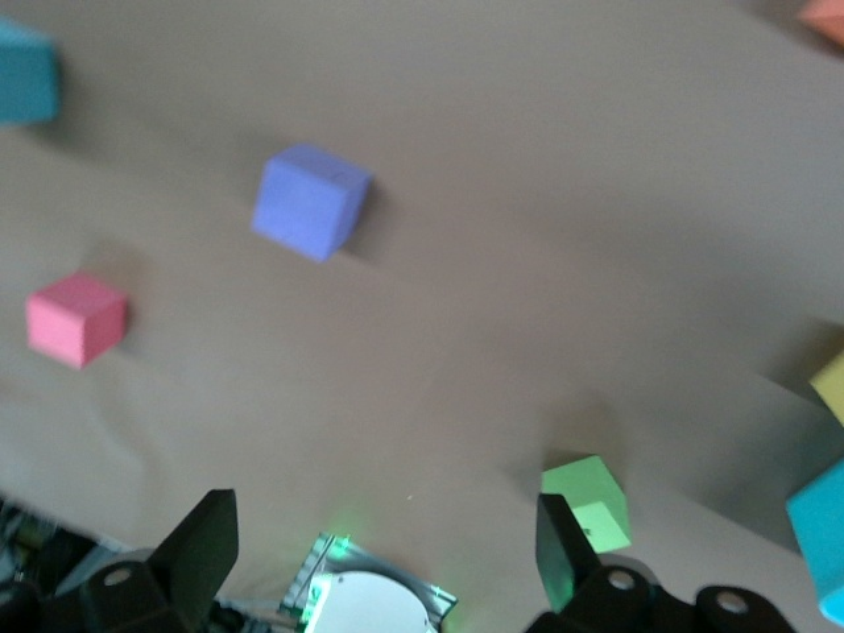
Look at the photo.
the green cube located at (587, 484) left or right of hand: right
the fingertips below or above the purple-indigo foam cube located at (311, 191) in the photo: below
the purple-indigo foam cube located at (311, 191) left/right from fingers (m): left by 0.07
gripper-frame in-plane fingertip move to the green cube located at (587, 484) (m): right by 0.16, down by 0.13
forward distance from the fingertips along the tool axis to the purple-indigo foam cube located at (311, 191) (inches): 9
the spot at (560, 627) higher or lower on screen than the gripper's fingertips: lower
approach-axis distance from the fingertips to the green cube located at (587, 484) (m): 0.29
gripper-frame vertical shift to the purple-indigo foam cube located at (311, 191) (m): up by 0.13
